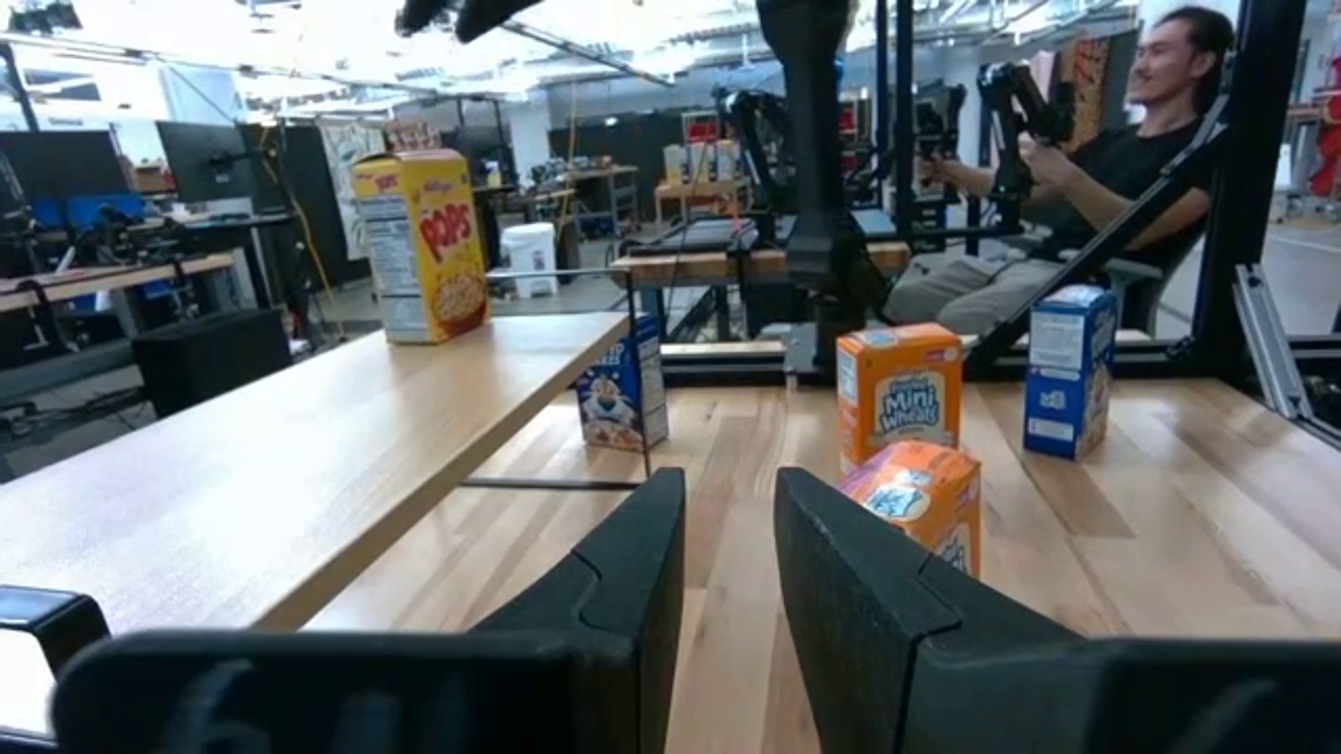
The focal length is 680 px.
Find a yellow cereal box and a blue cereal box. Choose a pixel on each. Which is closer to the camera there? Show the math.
Yellow cereal box: pixel (411, 185), depth ≈ 43.4 cm
Blue cereal box: pixel (621, 407), depth ≈ 61.2 cm
Comparison: 43.4 < 61.2
Closer to the camera: yellow cereal box
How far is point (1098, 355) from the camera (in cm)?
51.9
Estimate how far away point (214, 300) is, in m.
3.371
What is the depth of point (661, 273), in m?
1.786
